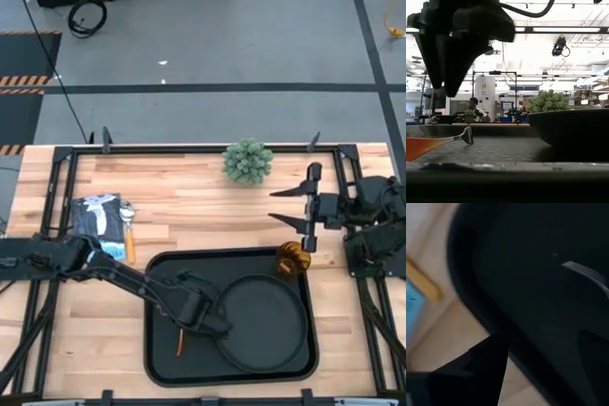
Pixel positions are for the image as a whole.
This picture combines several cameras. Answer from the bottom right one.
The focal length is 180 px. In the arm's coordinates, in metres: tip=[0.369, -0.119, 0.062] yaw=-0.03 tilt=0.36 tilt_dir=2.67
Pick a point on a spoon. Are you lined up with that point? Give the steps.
Spoon: at (410, 271)
Spot straight below the gripper: (563, 313)
Gap right in the picture ≈ -0.191 m
Gap up in the picture ≈ 0.040 m
Picture right, in the arm's axes = (cos(yaw), sin(yaw)) = (cos(-0.03), sin(-0.03)) = (1.000, -0.030)
Picture up, in the arm's axes = (-sin(yaw), cos(yaw)) = (0.030, 1.000)
Move = gap right × picture right + gap up × picture up = -0.191 × (1.000, -0.030) + 0.040 × (0.030, 1.000) = (-0.190, 0.046) m
Goal = tip + move = (0.369, -0.119) + (-0.190, 0.046) = (0.179, -0.073) m
Distance to move = √((-0.190)² + 0.046²) = 0.195 m
Lined up (within 0.02 m)? 0.195 ≥ 0.02, so no
